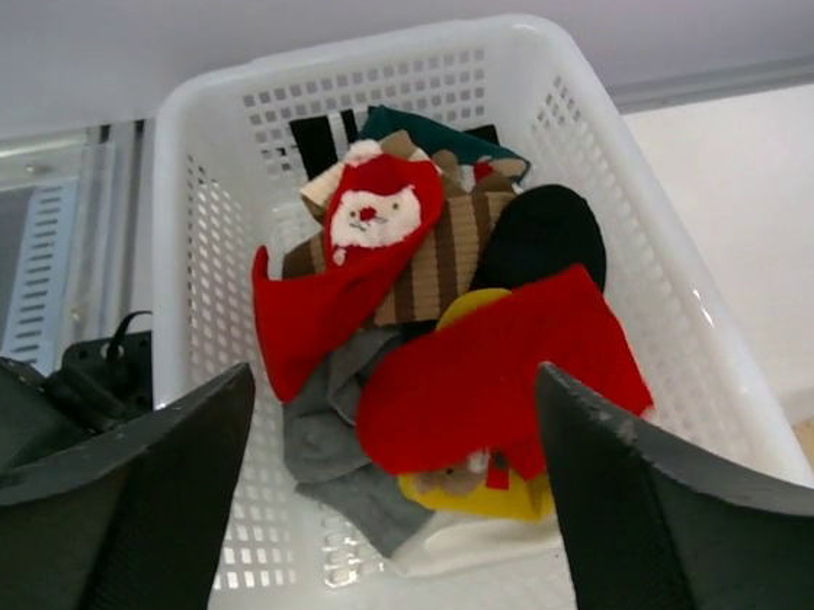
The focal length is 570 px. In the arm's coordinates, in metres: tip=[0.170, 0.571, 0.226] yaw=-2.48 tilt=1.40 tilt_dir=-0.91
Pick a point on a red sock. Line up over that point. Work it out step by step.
Red sock: pixel (451, 395)
Where the gripper would land: (406, 507)
Gap right in the image ≈ 0.024 m
Gap up in the image ≈ 0.049 m
Image right, in the arm's axes = (cos(yaw), sin(yaw)) = (cos(-2.48), sin(-2.48)) = (-0.789, -0.614)
Image up, in the arm's axes = (-sin(yaw), cos(yaw)) = (0.614, -0.789)
Move = gap right * image right + gap up * image up = 0.024 * (-0.789, -0.614) + 0.049 * (0.614, -0.789) = (0.011, -0.053) m
New position = tip + move = (0.170, 0.571) + (0.011, -0.053) = (0.181, 0.518) m
Distance to move = sqrt(0.011^2 + (-0.053)^2) = 0.054 m
Already lined up (within 0.02 m)? 0.054 >= 0.02, so no
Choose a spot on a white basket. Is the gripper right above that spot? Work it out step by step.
White basket: pixel (515, 74)
Where the gripper would land: (406, 507)
Gap right in the image ≈ 0.076 m
Gap up in the image ≈ 0.268 m
Image right, in the arm's axes = (cos(yaw), sin(yaw)) = (cos(-2.48), sin(-2.48)) = (-0.789, -0.614)
Image up, in the arm's axes = (-sin(yaw), cos(yaw)) = (0.614, -0.789)
Move = gap right * image right + gap up * image up = 0.076 * (-0.789, -0.614) + 0.268 * (0.614, -0.789) = (0.105, -0.258) m
New position = tip + move = (0.170, 0.571) + (0.105, -0.258) = (0.275, 0.313) m
Distance to move = sqrt(0.105^2 + (-0.258)^2) = 0.279 m
Lined up (within 0.02 m)? 0.279 >= 0.02, so no
